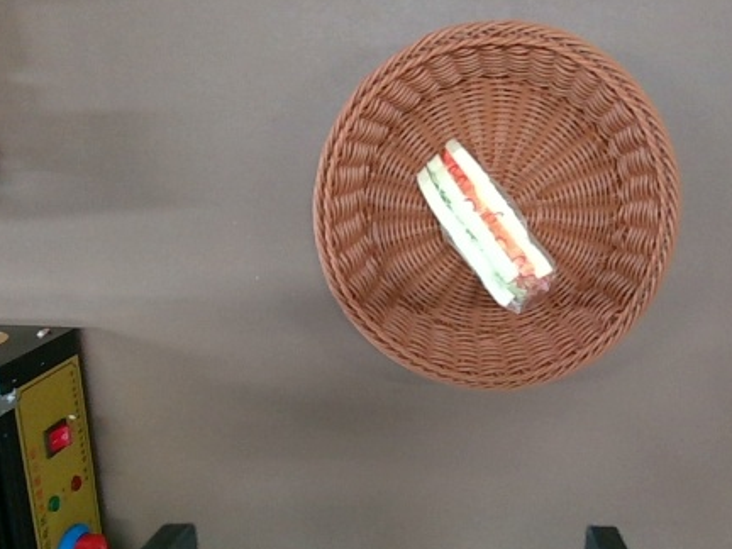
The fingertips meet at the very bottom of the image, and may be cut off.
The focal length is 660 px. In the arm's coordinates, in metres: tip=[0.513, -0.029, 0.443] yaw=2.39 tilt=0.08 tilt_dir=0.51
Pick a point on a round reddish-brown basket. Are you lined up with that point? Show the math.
Round reddish-brown basket: pixel (390, 300)
Going straight down, the gripper lands at: (440, 266)
Error right in the image ≈ -0.043 m
Error up in the image ≈ -0.028 m
Image right, in the arm's axes = (cos(yaw), sin(yaw)) = (cos(2.39), sin(2.39)) = (-0.731, 0.683)
Image up, in the arm's axes = (-sin(yaw), cos(yaw)) = (-0.683, -0.731)
Move = error right × image right + error up × image up = -0.043 × (-0.731, 0.683) + (-0.028) × (-0.683, -0.731) = (0.051, -0.009) m
Target = tip + move = (0.513, -0.029) + (0.051, -0.009) = (0.564, -0.038) m
Distance to move = √(0.051² + (-0.009)²) = 0.052 m
Lined up (within 0.02 m)? 0.052 ≥ 0.02, so no
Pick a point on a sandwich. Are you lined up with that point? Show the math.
Sandwich: pixel (483, 227)
Going straight down, the gripper lands at: (440, 266)
Error right in the image ≈ 0.036 m
Error up in the image ≈ 0.042 m
Image right, in the arm's axes = (cos(yaw), sin(yaw)) = (cos(2.39), sin(2.39)) = (-0.731, 0.683)
Image up, in the arm's axes = (-sin(yaw), cos(yaw)) = (-0.683, -0.731)
Move = error right × image right + error up × image up = 0.036 × (-0.731, 0.683) + 0.042 × (-0.683, -0.731) = (-0.055, -0.006) m
Target = tip + move = (0.513, -0.029) + (-0.055, -0.006) = (0.458, -0.035) m
Distance to move = √((-0.055)² + (-0.006)²) = 0.055 m
Lined up (within 0.02 m)? 0.055 ≥ 0.02, so no
